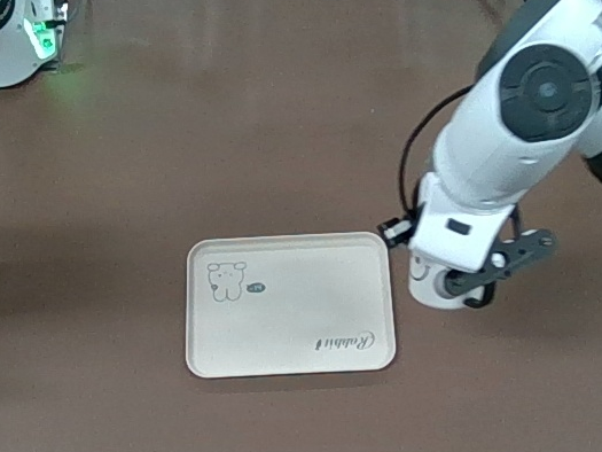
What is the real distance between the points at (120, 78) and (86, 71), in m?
0.064
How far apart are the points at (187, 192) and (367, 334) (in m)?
0.371
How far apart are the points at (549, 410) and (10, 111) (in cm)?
99.0
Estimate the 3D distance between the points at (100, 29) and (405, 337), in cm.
77.1
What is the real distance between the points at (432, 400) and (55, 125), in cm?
76.1
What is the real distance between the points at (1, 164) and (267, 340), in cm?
53.7
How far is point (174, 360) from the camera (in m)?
1.108
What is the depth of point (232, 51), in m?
1.286
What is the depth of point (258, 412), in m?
1.081
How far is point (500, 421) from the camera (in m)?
1.065
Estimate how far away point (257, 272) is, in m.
1.154
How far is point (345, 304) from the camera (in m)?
1.135
